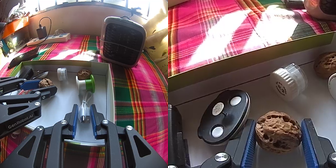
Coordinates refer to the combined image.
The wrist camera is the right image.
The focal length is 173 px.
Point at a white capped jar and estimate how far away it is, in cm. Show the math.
Position in the image: (288, 81)
Opposite edges: (281, 67), (297, 96)
Size in pixels = √((297 - 281)² + (96 - 67)²) = 33 px
Physical size ≈ 2.5 cm
Distance = focal length · physical size / size in pixels = 173 · 2.5 / 33 = 13.1 cm
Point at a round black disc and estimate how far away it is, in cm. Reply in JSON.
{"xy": [224, 117], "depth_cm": 11.1}
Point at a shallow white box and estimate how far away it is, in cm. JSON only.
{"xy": [227, 69], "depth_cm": 13.0}
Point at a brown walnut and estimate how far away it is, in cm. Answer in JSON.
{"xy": [278, 135], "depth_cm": 10.2}
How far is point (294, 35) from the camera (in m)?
0.200
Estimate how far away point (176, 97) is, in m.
0.125
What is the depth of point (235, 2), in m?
0.246
